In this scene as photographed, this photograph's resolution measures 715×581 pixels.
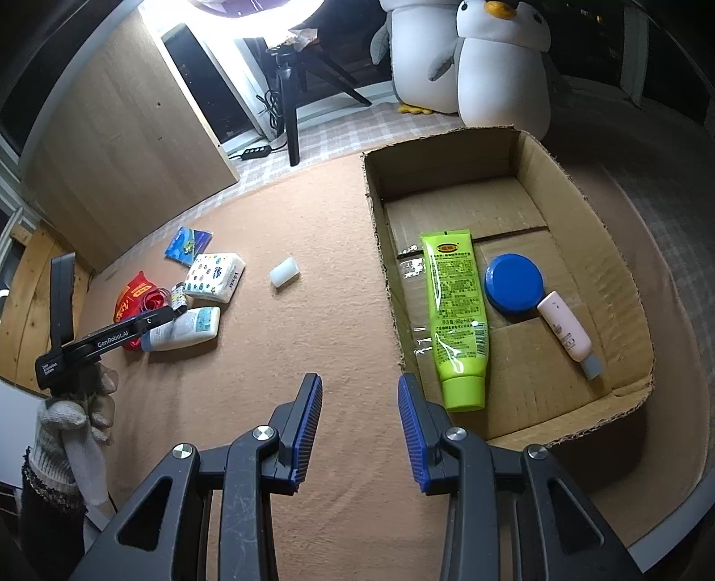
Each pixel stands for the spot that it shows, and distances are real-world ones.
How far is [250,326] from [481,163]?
0.29 meters

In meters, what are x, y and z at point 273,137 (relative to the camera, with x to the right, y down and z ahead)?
(-0.163, -0.325, 0.430)

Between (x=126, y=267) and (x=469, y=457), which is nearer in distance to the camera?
(x=469, y=457)

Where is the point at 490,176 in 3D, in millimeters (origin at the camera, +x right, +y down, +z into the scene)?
(141, -143, 247)

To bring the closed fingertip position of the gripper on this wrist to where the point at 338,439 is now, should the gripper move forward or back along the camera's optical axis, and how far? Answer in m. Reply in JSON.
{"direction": "forward", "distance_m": 0.071}

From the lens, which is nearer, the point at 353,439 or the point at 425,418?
the point at 425,418

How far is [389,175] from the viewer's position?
24.9 centimetres

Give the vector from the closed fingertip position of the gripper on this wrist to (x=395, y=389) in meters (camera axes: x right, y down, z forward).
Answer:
(0.027, 0.024, 0.075)

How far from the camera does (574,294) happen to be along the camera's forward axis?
0.18m

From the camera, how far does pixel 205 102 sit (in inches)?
14.20

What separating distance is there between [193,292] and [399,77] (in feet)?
1.37

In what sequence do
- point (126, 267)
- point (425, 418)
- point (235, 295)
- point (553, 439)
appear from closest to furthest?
point (425, 418), point (553, 439), point (235, 295), point (126, 267)

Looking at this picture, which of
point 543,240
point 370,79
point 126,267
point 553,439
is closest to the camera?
point 553,439

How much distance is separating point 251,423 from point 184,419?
0.10m

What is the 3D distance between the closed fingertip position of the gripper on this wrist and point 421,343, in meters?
0.09

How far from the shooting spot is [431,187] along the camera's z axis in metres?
0.26

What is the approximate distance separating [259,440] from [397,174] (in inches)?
10.09

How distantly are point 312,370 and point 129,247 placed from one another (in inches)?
23.21

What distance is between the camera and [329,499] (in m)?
0.18

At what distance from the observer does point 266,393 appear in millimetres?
233

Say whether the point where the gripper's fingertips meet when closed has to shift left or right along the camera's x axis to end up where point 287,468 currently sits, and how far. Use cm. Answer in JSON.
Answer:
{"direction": "left", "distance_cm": 2.1}

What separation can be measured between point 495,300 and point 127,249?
72.4cm

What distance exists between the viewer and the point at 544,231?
0.690 ft

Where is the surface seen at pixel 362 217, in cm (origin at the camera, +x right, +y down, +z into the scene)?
(0.4, -9.7, 28.0)

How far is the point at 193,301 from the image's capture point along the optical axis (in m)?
0.31

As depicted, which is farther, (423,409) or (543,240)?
(543,240)

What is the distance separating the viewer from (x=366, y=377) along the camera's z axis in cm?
21.4
